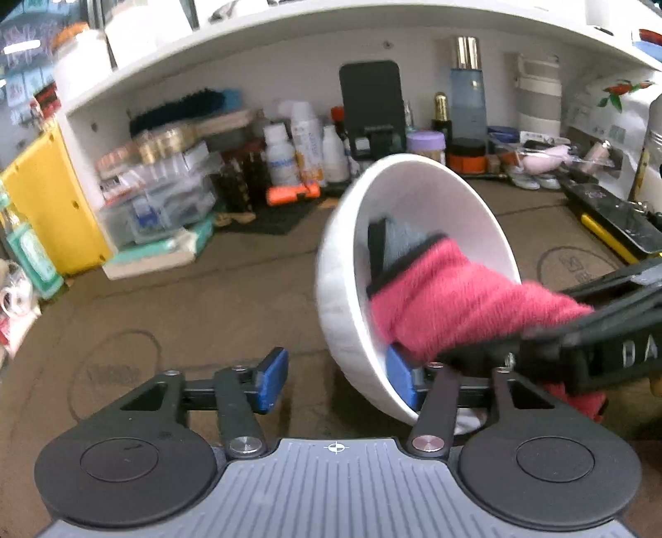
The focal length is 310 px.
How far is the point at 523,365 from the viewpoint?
0.104 metres

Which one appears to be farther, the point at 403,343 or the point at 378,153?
the point at 378,153

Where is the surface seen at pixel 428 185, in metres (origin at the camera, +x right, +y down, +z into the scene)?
(0.047, -0.048, 0.151)

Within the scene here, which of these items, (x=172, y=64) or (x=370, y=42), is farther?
(x=370, y=42)

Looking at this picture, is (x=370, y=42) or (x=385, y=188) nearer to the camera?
(x=385, y=188)

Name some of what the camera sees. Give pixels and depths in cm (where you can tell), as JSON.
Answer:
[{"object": "black tray", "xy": [612, 215]}, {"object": "white shelf", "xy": [289, 29], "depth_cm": 27.9}, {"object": "black phone stand", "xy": [370, 108], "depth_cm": 30.5}, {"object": "yellow case", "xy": [45, 198]}, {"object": "white bowl", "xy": [347, 298], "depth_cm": 9.5}, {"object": "cloth", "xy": [455, 314], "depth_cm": 12.6}]

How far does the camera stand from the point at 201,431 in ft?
0.528

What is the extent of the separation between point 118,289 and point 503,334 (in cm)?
37.6

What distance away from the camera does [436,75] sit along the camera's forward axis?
38.9 centimetres

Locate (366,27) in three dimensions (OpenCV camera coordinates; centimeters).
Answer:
(4.2, -36.3, 33.6)

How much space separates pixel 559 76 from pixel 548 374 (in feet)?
1.639

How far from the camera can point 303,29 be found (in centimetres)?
29.4

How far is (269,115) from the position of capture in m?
0.381

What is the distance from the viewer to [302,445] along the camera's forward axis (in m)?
0.060

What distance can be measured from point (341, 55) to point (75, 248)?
486mm

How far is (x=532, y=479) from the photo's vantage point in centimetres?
4.2

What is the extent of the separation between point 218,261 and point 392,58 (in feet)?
1.253

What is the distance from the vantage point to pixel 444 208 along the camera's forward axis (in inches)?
6.30
